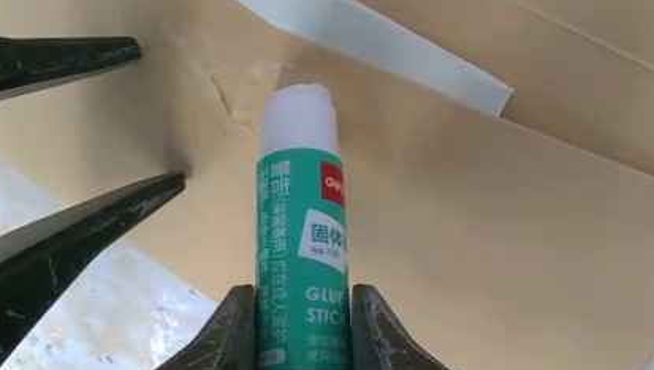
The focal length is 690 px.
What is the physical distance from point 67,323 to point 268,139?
4.86 inches

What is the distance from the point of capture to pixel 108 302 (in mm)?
220

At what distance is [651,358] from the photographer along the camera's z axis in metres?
0.150

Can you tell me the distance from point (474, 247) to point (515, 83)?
0.040m

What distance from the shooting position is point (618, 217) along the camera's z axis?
14.5 cm

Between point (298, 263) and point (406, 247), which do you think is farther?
point (406, 247)

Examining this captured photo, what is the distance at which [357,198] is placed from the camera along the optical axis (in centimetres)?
17.0

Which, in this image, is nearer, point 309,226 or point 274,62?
point 309,226

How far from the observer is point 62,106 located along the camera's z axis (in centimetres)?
20.3

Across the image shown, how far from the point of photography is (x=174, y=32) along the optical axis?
0.178 m

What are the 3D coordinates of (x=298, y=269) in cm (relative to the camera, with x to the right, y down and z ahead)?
(-0.6, 1.7, 13.5)

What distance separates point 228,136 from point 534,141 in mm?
78

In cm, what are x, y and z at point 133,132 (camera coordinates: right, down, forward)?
(-5.5, -1.5, 19.4)

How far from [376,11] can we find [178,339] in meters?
0.119

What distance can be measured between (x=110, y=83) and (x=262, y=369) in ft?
0.407

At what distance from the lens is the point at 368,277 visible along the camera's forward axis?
17.5cm

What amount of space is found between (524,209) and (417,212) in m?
0.025

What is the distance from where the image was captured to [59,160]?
211mm

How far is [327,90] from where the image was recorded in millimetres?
160

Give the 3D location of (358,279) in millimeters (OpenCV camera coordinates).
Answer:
(8, 24, 177)

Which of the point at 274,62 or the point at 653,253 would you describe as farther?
the point at 274,62
